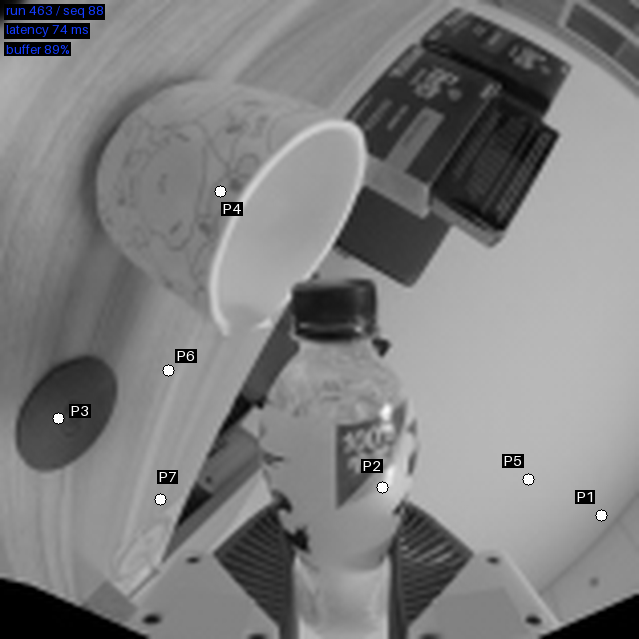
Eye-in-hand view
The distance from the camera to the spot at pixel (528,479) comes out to 137.4 cm.
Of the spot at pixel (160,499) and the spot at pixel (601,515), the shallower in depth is the spot at pixel (160,499).
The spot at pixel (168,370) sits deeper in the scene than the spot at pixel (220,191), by 19.0 cm.
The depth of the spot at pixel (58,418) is 16.5 cm.
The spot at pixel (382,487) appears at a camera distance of 9.1 cm.
